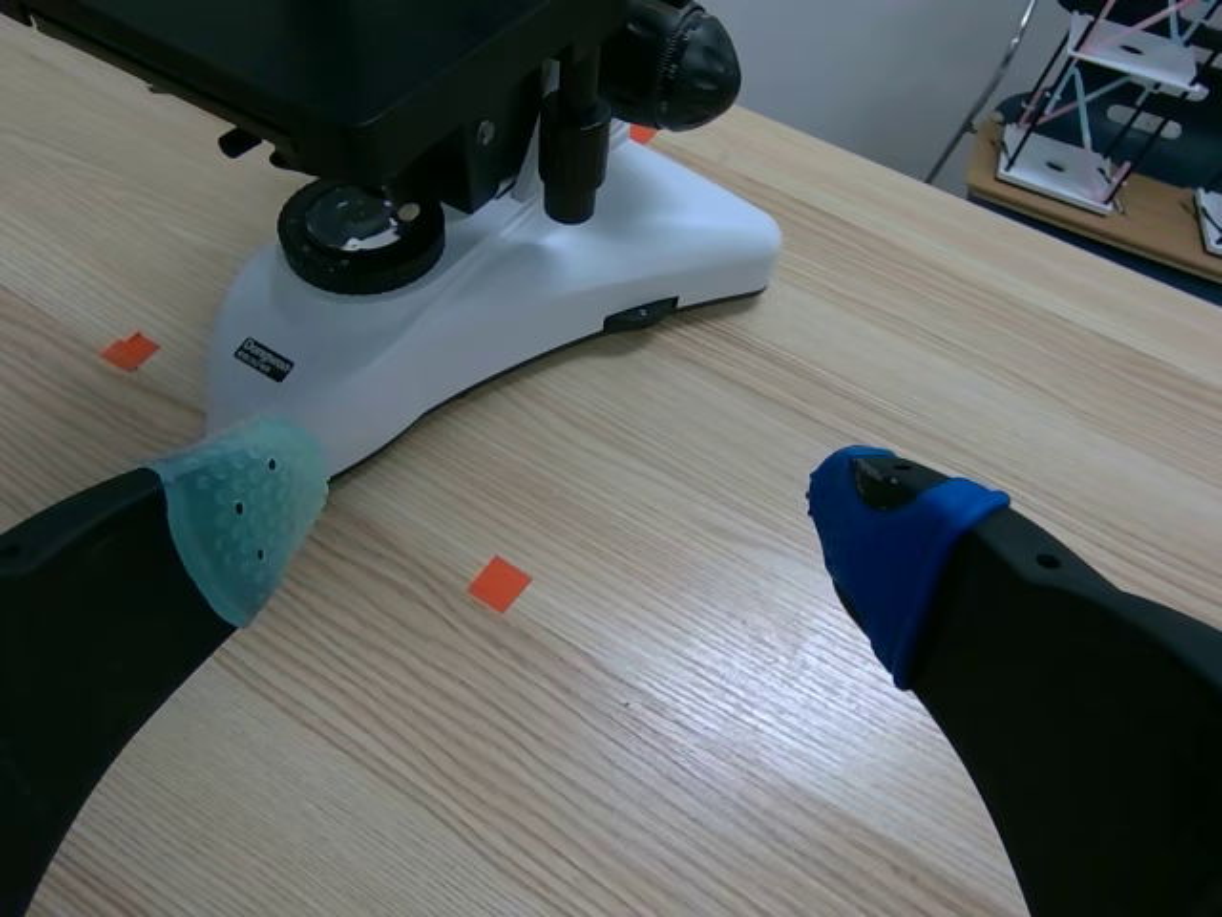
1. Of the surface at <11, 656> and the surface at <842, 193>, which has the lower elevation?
The surface at <842, 193>.
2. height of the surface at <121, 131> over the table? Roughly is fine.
0 centimeters.
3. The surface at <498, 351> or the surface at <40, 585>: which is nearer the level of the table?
The surface at <498, 351>.
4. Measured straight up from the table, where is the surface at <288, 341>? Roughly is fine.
6 centimeters.
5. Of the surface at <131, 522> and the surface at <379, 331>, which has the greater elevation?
The surface at <131, 522>.
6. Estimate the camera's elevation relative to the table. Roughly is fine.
29 centimeters.
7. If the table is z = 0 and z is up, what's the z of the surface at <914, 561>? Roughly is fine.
21 centimeters.
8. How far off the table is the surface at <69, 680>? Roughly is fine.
21 centimeters.
